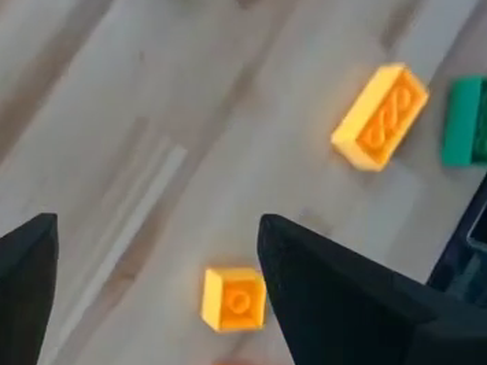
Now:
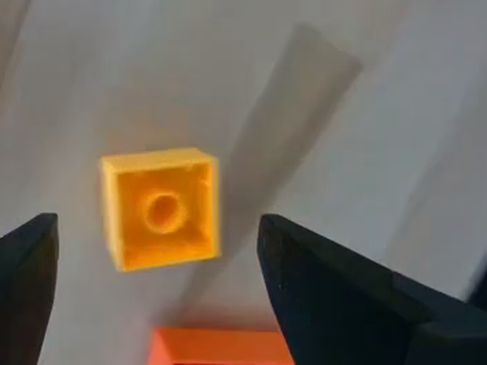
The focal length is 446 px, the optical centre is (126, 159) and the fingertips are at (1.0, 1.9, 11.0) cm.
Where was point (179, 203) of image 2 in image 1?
[246, 298]
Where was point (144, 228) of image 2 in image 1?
[230, 309]
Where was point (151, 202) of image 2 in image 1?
[234, 296]
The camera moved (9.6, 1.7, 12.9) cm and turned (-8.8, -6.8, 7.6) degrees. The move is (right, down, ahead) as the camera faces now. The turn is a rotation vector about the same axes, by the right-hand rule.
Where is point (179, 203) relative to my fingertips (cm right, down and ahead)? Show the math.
In image 1: (246, 298)
Lens distortion: small
Without the rotation = (246, 298) rotated by (8.8, 6.8, -7.6) degrees = (313, 210)
Disparity in x = 313 − 179 = 134 px
Pixels from centre = 313 − 126 = 187 px
Depth = (focal length × move right − pixels from centre × move ahead) / disparity = (446 × 9.6 − 187 × 12.9) / 134 = (4281.6 − 2412.3) / 134 = 1869.3 / 134 = 13.9 cm
Right of the camera = (x − centre x) × depth / focal length = (179 − 126) × 13.9 / 446 = 1.7 cm
Down from the camera = (y − centre y) × depth / focal length = (203 − 159) × 13.9 / 446 = 1.4 cm
From the fingertips = (right, down, depth) − fingertips = (1.7, 1.4, 13.9) − (1.0, 1.9, 11.0) = (0.7, -0.5, 2.9) cm
Between the fingers? no
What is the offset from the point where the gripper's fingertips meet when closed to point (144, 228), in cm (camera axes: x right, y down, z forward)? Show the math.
In image 1: (230, 309)
Lens distortion: small
Without the rotation = (230, 309) rotated by (8.8, 6.8, -7.6) degrees = (297, 222)
Disparity in x = 297 − 144 = 153 px
Pixels from centre = 297 − 126 = 171 px
Depth = (focal length × move right − pixels from centre × move ahead) / disparity = (446 × 9.6 − 171 × 12.9) / 153 = (4281.6 − 2205.9) / 153 = 2075.7 / 153 = 13.6 cm
Right of the camera = (x − centre x) × depth / focal length = (144 − 126) × 13.6 / 446 = 0.5 cm
Down from the camera = (y − centre y) × depth / focal length = (228 − 159) × 13.6 / 446 = 2.1 cm
From the fingertips = (right, down, depth) − fingertips = (0.5, 2.1, 13.6) − (1.0, 1.9, 11.0) = (-0.5, 0.2, 2.6) cm
Between the fingers? no
